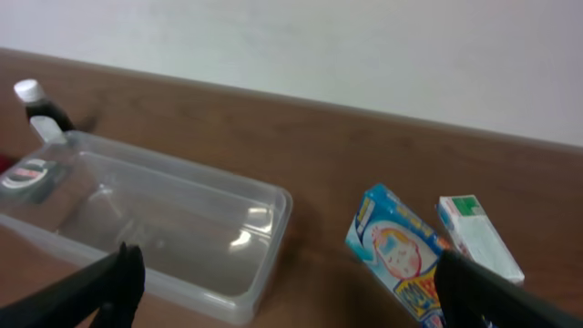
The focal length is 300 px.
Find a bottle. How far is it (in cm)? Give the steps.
Pixel: (49, 121)
Opposite edges: (27, 118), (52, 102)
Size in the image = √((52 − 27)² + (118 − 102)²) = 30 px
Real size ≈ 4.5 cm
Depth = focal length × real size ÷ size in the image = 300 × 4.5 ÷ 30 = 45.0 cm
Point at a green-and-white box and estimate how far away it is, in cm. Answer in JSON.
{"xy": [478, 242], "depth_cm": 36.3}
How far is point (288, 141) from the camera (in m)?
0.53
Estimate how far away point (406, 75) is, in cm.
52.9
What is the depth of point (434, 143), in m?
0.54
